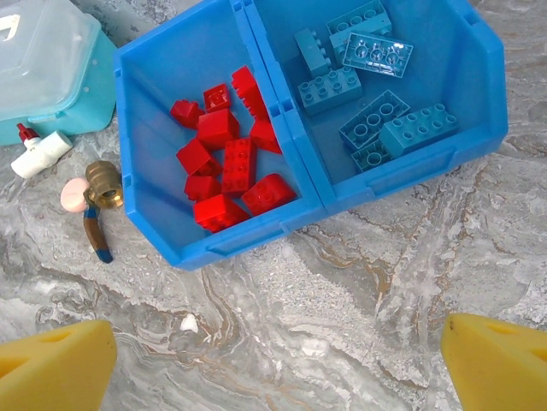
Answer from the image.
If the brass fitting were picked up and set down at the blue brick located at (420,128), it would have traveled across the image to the right.
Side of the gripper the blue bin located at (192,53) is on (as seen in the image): left
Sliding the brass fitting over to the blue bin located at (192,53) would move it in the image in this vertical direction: up.
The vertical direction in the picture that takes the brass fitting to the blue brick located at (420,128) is up.
